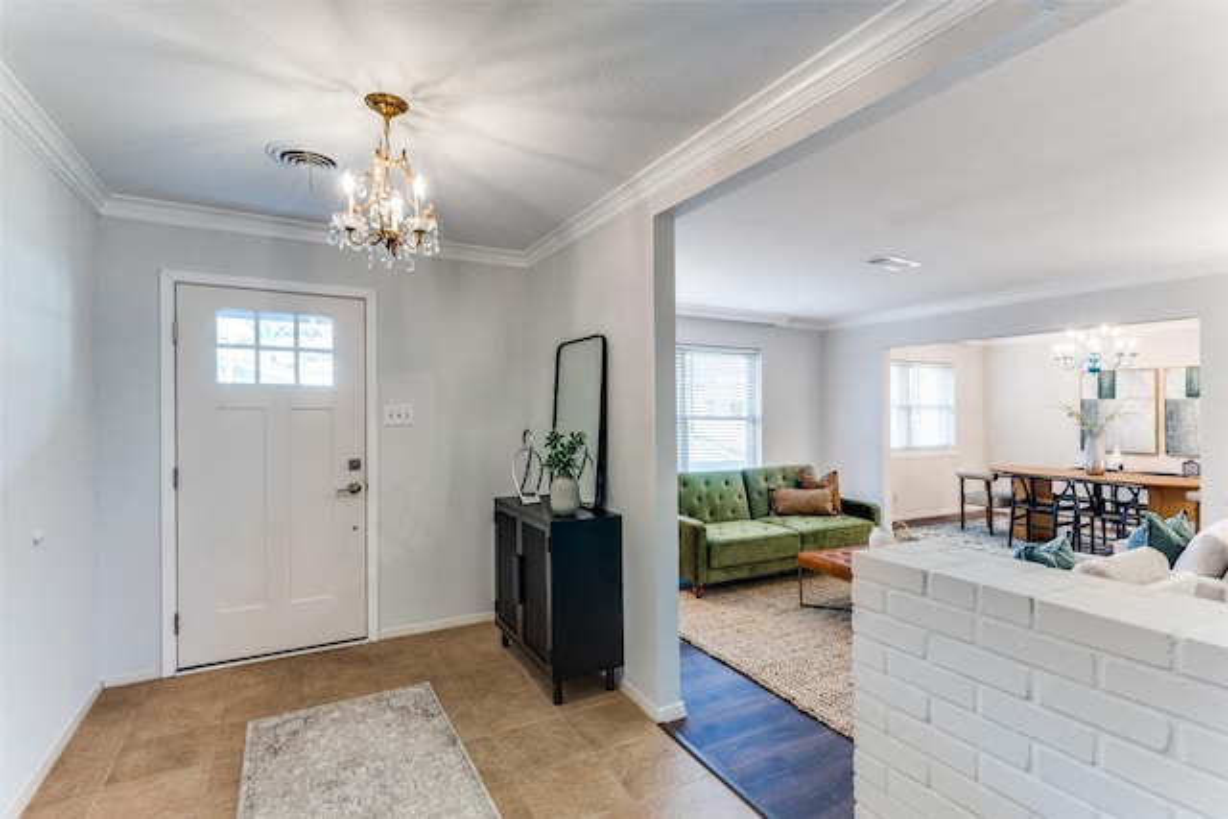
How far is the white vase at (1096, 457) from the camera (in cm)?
589.5
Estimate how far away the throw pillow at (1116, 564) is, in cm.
228.9
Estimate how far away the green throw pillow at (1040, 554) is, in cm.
235.2
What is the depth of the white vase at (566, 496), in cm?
299.6
